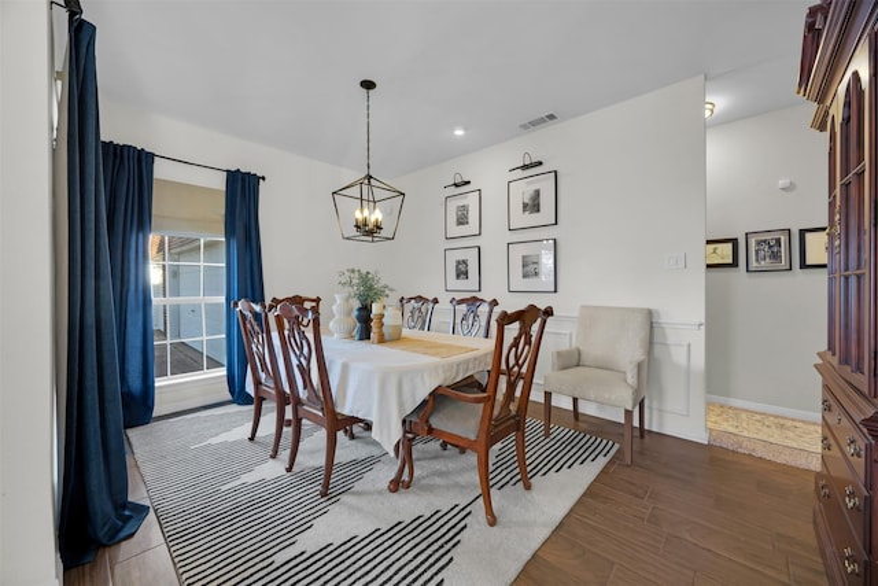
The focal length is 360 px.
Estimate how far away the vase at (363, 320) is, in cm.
256.4
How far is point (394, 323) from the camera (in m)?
2.572
